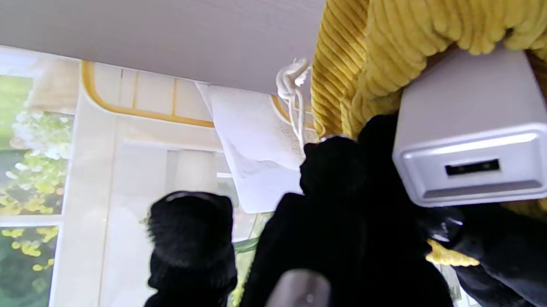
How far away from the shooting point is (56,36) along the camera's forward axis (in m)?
0.387

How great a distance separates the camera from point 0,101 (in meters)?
0.406

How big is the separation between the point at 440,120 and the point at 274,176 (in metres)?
0.507

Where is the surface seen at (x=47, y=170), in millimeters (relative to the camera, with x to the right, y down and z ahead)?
(-267, 21, 409)

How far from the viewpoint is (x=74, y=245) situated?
1.326 feet

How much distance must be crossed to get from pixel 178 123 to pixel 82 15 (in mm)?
195

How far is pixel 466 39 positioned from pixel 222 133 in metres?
0.493

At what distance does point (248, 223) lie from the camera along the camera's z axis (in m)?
0.534

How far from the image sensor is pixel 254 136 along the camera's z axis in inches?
22.65

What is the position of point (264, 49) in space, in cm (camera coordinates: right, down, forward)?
(-1.1, -13.6, 41.7)

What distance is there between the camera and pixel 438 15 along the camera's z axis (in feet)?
0.220

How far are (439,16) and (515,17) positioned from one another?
15mm

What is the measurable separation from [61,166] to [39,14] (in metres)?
0.174

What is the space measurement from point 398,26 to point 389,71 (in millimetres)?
12

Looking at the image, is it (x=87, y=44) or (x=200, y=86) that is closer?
(x=87, y=44)

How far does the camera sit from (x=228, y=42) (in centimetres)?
39.8

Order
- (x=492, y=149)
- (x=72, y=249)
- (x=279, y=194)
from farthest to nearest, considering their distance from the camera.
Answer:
(x=279, y=194)
(x=72, y=249)
(x=492, y=149)

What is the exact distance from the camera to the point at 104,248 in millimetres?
420

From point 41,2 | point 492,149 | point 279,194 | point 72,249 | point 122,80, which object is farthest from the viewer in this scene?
point 279,194

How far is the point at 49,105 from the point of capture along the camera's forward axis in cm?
42.9

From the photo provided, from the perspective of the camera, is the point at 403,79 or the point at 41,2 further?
the point at 41,2

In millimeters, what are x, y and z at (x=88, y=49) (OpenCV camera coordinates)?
(-224, -128, 413)
